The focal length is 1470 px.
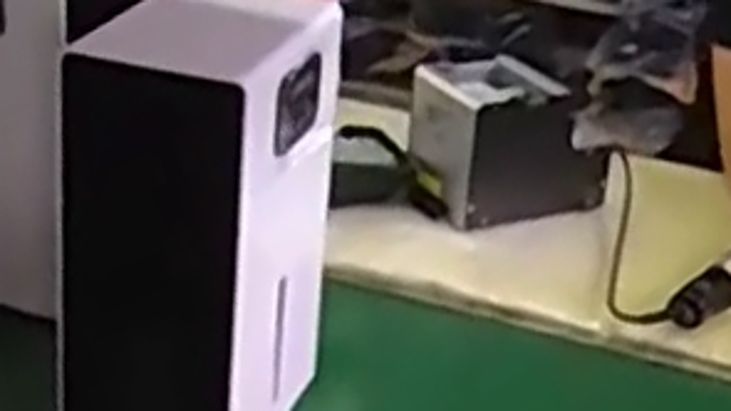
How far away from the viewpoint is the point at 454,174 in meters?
1.596

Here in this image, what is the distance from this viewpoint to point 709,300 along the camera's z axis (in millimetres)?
1438

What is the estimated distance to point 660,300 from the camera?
56.64 inches

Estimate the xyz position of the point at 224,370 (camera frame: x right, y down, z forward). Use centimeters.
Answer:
(-10.7, 12.4, 111.2)

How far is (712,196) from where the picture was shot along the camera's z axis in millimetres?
1745

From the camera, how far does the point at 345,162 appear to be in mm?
1602

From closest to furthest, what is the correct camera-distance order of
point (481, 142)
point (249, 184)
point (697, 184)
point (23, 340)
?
point (249, 184), point (23, 340), point (481, 142), point (697, 184)

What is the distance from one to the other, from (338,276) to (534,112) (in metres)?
0.280

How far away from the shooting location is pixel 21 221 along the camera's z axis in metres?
1.614

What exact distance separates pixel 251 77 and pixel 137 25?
0.129 m

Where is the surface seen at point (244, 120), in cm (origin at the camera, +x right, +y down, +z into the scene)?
(-8.3, -5.8, 100.5)

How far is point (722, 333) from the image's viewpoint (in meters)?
1.393

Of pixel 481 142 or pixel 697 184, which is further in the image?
pixel 697 184

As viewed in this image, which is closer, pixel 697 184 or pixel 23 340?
pixel 23 340

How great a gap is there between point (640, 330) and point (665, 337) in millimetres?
25

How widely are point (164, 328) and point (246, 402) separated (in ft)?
0.291

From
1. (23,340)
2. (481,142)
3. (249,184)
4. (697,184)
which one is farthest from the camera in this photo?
(697,184)

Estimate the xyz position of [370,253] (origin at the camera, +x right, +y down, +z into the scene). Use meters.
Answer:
(0.005, 0.049, 1.497)

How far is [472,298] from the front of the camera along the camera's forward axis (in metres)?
1.464

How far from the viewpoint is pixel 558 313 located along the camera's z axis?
1.451 m

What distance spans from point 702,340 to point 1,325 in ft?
2.180

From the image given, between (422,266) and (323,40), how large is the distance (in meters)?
0.428

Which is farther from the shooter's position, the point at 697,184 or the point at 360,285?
the point at 697,184
